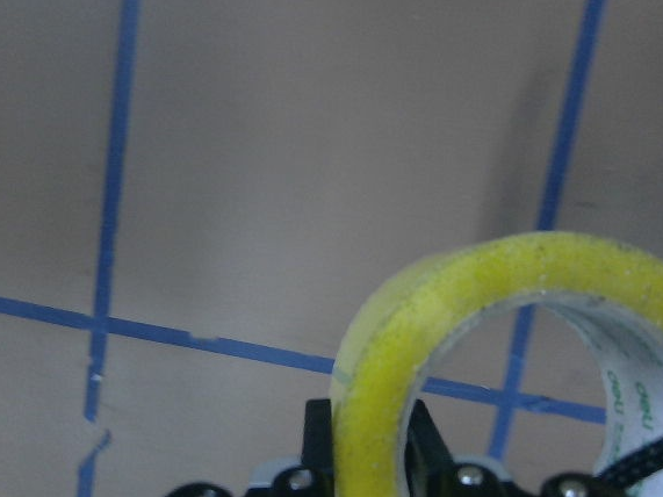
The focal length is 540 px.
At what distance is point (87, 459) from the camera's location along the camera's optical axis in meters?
0.34

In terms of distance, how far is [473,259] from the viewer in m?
0.14

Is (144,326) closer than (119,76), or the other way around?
(119,76)

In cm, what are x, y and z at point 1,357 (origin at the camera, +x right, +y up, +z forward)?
(-20.3, -6.7, 33.1)

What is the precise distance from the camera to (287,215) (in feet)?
1.01

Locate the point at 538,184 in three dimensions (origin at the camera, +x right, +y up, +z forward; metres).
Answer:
(0.114, 0.036, 0.299)

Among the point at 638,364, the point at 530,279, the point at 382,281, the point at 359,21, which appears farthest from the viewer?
the point at 382,281

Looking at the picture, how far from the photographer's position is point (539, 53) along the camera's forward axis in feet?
0.94

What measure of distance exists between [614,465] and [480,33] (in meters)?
0.22

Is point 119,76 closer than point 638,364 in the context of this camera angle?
No

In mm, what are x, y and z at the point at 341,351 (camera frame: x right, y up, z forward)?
(3, -31, 166)

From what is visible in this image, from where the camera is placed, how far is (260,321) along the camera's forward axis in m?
0.32

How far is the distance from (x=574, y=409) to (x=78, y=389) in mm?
300

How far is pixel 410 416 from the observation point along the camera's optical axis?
0.478 ft

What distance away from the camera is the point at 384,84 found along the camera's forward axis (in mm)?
292

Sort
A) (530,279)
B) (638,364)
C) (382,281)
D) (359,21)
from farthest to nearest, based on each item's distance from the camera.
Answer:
1. (382,281)
2. (359,21)
3. (638,364)
4. (530,279)

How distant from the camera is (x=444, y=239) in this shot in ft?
1.01

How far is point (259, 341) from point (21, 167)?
0.17 meters

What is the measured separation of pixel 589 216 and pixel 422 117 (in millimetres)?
108

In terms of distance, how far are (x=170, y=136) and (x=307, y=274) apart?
0.361 ft

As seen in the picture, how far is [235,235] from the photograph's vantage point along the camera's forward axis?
0.31 metres

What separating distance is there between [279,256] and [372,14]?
142 millimetres

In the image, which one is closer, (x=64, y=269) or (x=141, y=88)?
(x=141, y=88)
